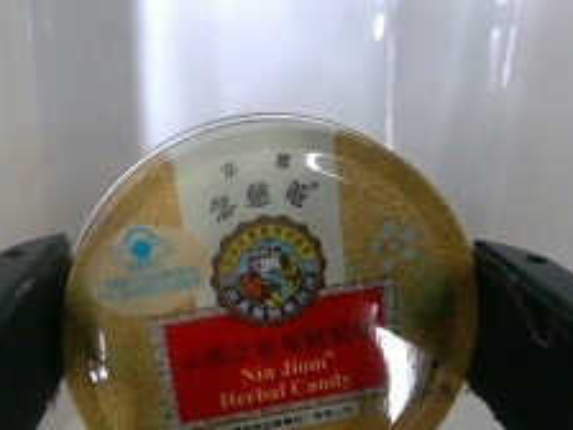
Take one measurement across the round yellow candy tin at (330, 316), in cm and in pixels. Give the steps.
Real size: about 6.5 cm
Edge pixels: (67, 316), (474, 316)
Size in pixels = 474 - 67 = 407 px
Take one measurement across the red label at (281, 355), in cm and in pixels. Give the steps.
Real size: about 3.3 cm
Edge pixels: (171, 375), (378, 339)
Size in pixels = sqrt((378 - 171)^2 + (375 - 339)^2) = 210 px
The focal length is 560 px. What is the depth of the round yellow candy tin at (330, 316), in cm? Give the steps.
Distance = focal length * real size / size in pixels = 560 * 6.5 / 407 = 8.9 cm
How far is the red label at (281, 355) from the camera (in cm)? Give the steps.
Distance = focal length * real size / size in pixels = 560 * 3.3 / 210 = 8.8 cm
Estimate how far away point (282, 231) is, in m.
0.083
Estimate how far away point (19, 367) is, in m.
0.076
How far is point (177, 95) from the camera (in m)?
0.177
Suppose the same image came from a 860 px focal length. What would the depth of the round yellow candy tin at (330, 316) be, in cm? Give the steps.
Distance = focal length * real size / size in pixels = 860 * 6.5 / 407 = 13.7 cm
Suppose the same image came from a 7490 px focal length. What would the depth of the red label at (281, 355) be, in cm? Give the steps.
Distance = focal length * real size / size in pixels = 7490 * 3.3 / 210 = 117.7 cm
